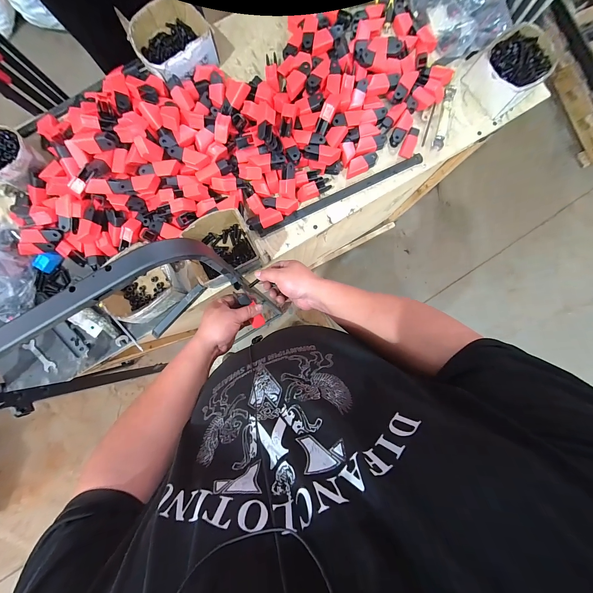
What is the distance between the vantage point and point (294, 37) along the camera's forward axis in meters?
0.662

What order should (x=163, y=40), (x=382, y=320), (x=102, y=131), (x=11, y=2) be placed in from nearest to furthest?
1. (x=382, y=320)
2. (x=102, y=131)
3. (x=163, y=40)
4. (x=11, y=2)

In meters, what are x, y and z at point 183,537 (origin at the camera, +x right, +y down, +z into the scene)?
(-0.077, 0.164, 0.172)

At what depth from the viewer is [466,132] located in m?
0.710

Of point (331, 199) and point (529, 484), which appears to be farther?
point (331, 199)

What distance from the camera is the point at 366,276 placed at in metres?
1.479

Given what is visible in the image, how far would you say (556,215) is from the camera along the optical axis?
1749 mm

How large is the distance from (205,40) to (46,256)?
637 millimetres

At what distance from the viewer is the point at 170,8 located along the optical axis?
621mm

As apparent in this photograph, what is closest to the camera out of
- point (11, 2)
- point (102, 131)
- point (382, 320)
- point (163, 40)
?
point (382, 320)

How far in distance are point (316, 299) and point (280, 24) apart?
0.791 meters

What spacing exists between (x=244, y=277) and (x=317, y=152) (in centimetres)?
35.3

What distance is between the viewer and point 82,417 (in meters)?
1.410

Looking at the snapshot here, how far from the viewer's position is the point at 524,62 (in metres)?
0.657

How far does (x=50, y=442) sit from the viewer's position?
1.402 m

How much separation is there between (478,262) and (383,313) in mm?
1605

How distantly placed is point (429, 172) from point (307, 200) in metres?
0.571

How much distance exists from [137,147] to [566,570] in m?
0.782

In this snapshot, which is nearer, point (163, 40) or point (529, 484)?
point (529, 484)

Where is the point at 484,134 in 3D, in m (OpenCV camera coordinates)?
(0.532, -0.457, 0.718)

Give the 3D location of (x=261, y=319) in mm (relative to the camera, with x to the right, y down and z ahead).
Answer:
(-192, 123, 1384)

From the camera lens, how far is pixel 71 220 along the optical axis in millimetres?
592

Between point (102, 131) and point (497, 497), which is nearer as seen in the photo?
point (497, 497)
